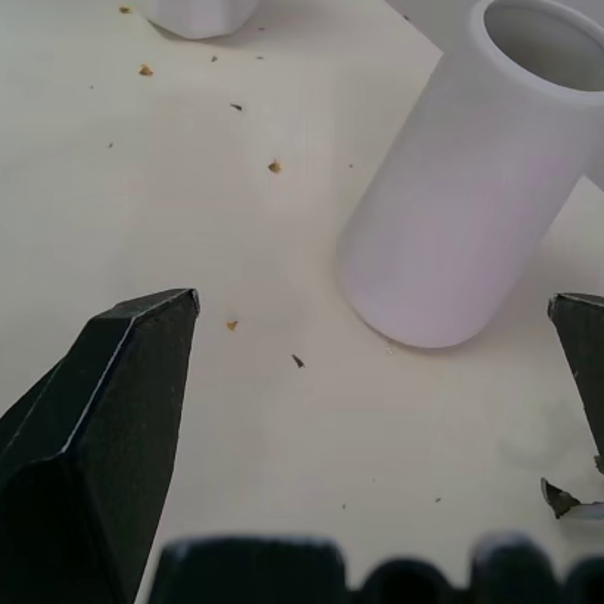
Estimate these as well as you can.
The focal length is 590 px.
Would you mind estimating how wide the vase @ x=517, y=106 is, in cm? 6.5 cm
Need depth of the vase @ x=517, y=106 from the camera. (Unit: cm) 17.8 cm
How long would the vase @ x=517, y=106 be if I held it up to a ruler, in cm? 14.9 cm
